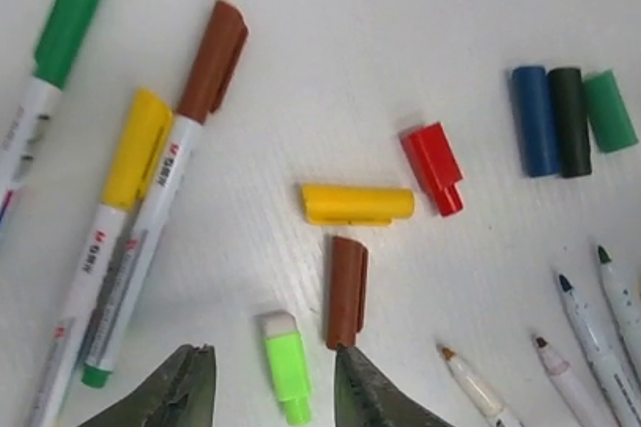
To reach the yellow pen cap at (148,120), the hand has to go left.
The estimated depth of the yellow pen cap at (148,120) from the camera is 21.0 centimeters.
